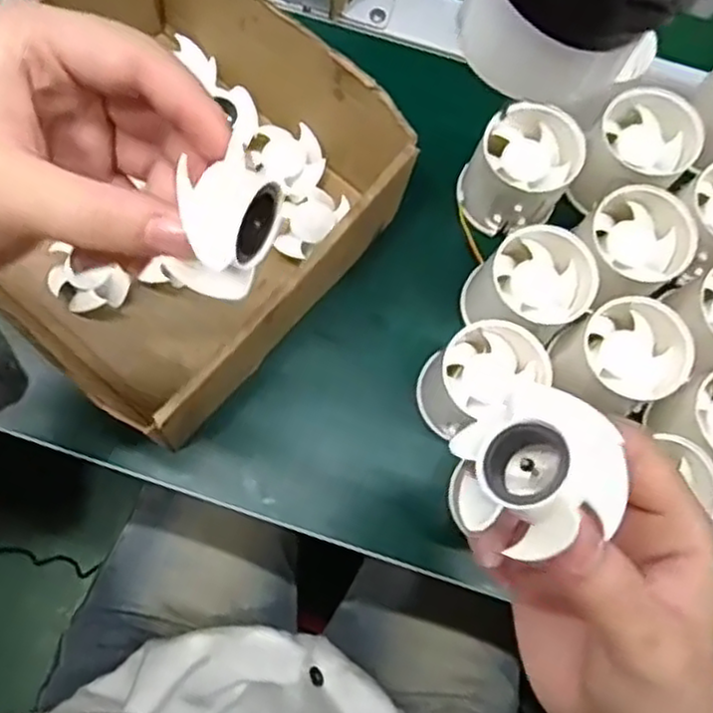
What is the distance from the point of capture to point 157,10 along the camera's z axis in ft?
1.34

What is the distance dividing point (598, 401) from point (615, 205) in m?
0.10

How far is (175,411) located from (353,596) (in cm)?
37.0

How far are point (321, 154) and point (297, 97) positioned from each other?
0.03 metres

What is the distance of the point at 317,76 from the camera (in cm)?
37.8

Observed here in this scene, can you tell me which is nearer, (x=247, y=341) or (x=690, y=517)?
(x=690, y=517)

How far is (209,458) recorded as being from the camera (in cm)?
37.0

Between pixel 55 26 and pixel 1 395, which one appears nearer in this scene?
pixel 55 26

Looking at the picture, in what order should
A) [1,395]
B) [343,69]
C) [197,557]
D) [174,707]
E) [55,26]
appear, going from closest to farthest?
[55,26] < [1,395] < [343,69] < [174,707] < [197,557]

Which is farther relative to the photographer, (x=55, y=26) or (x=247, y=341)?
(x=247, y=341)

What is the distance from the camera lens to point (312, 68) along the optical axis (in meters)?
0.38

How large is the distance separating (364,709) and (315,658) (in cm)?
4.5

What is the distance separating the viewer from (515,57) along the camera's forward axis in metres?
0.23

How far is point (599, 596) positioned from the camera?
0.19 m

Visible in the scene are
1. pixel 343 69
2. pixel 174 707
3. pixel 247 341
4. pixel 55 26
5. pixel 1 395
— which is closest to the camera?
pixel 55 26

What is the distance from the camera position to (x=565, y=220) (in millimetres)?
415

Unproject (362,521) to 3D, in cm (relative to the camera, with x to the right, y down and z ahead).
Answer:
(0.2, 8.8, 37.4)

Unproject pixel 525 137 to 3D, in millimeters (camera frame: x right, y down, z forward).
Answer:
(87, -116, 394)

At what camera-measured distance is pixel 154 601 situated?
0.52 m

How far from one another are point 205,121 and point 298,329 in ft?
0.68

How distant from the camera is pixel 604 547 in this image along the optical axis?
0.19 meters

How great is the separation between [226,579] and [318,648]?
0.09m

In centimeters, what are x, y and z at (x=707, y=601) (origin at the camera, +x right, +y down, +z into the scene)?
(10.3, 7.3, 21.9)
